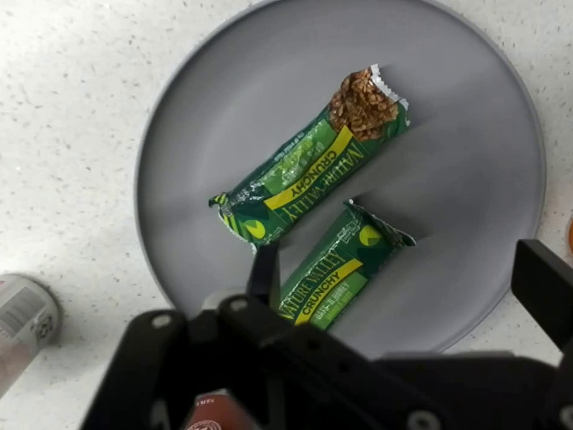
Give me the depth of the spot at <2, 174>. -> 278 millimeters
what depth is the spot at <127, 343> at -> 100 millimeters
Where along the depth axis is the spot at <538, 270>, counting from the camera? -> 135 millimeters
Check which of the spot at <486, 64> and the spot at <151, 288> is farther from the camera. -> the spot at <151, 288>
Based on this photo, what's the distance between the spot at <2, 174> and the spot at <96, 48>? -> 98 millimeters
